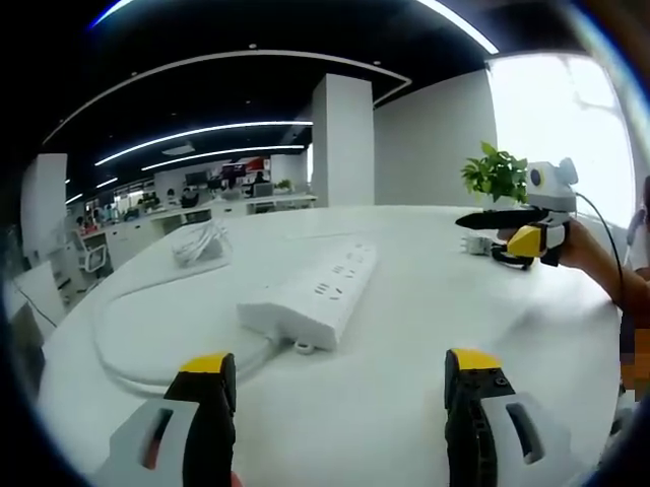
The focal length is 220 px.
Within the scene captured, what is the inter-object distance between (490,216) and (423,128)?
313.2cm

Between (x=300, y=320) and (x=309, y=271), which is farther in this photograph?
(x=309, y=271)

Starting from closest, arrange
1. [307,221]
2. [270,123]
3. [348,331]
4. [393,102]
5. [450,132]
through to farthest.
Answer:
[348,331] < [307,221] < [450,132] < [393,102] < [270,123]

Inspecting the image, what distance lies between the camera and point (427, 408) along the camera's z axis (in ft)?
0.305

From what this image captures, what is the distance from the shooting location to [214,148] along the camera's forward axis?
14.285 feet

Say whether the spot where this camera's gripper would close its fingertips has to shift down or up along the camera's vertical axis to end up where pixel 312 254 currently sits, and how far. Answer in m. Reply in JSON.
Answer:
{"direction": "up", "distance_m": 0.051}

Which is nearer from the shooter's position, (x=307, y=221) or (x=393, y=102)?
(x=307, y=221)

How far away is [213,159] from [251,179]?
1.221 m

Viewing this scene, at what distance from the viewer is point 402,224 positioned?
1.971 ft

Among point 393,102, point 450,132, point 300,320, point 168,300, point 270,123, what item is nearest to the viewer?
point 300,320

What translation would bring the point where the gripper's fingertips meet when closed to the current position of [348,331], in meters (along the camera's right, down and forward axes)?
(0.015, 0.015, 0.051)

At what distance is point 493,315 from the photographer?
6.75 inches

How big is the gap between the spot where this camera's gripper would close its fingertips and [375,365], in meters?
0.043

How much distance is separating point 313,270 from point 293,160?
5638 mm

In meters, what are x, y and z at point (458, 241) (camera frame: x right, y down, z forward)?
(0.281, -0.028, 0.431)

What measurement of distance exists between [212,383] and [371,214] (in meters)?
0.769

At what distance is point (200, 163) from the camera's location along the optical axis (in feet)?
14.239

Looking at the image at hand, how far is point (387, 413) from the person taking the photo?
0.095 metres

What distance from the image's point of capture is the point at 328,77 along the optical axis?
86.16 inches

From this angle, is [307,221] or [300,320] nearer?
[300,320]

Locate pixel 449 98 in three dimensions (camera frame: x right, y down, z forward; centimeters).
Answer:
(151.4, -205.1, 197.9)

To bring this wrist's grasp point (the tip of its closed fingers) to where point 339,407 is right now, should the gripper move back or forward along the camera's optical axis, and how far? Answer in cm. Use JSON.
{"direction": "back", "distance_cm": 2.2}

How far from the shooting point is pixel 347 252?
27.6 cm

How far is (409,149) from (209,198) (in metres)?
3.002

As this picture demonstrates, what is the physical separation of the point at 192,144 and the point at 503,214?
6.014m

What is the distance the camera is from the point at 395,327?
0.176 metres

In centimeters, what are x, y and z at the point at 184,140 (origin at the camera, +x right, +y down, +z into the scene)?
(-364.8, -276.7, 373.0)
